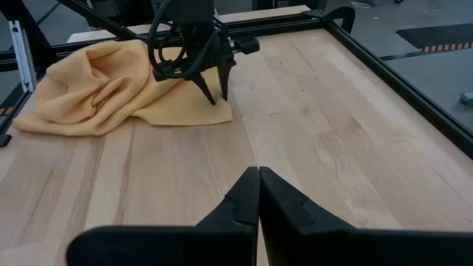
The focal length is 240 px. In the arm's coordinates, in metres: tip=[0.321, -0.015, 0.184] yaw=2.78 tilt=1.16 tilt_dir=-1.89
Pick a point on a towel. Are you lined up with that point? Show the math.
Towel: pixel (111, 88)
Going straight down, the gripper lands: below the image
Error right in the image ≈ -0.253 m
Error up in the image ≈ 0.303 m
Image right, in the arm's axes = (cos(yaw), sin(yaw)) = (cos(2.78), sin(2.78)) = (-0.935, 0.354)
Image up, in the arm's axes = (-sin(yaw), cos(yaw)) = (-0.354, -0.935)
Move = error right * image right + error up * image up = -0.253 * (-0.935, 0.354) + 0.303 * (-0.354, -0.935) = (0.129, -0.373) m
Target = tip + move = (0.321, -0.015) + (0.129, -0.373) = (0.450, -0.388) m
Distance to move = sqrt(0.129^2 + (-0.373)^2) = 0.395 m
Lined up (within 0.02 m)? 0.395 >= 0.02, so no
